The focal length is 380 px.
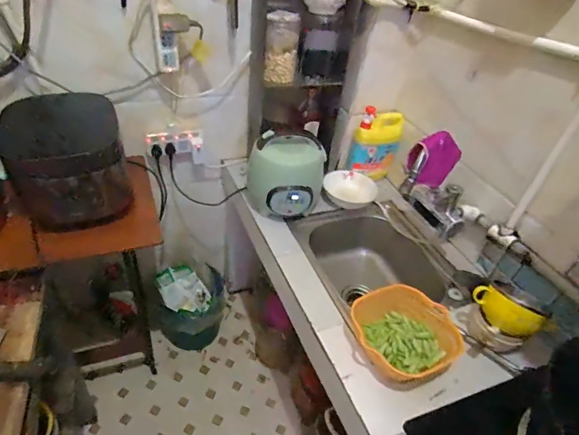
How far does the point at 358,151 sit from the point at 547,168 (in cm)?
53.9

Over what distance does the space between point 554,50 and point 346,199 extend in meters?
0.604

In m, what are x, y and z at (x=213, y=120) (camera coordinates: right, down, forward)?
(-0.243, -0.301, 1.218)

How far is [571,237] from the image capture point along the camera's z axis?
865mm

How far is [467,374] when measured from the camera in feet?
2.722

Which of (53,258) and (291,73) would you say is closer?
(53,258)

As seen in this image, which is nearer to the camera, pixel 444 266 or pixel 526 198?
pixel 526 198

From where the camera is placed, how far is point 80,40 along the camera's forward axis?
3.224 ft

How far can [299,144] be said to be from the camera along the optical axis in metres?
1.067

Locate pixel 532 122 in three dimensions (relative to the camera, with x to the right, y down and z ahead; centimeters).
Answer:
(53.9, -20.6, 90.4)

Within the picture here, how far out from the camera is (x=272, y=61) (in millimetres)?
1061

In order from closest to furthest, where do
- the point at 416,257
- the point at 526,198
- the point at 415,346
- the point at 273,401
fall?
the point at 415,346 < the point at 526,198 < the point at 416,257 < the point at 273,401

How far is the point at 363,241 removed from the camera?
50.72 inches

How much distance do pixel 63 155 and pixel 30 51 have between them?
0.874 ft

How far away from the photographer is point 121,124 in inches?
44.33

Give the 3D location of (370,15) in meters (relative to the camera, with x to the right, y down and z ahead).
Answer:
(0.209, -0.527, 1.068)

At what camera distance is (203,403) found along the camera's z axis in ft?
4.358

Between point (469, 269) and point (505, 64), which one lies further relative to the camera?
point (469, 269)

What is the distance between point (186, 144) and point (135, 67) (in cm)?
25.4

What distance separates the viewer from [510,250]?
0.981m

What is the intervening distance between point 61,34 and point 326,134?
31.11 inches

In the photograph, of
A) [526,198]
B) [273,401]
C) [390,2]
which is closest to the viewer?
[526,198]

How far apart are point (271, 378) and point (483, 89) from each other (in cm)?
116.7
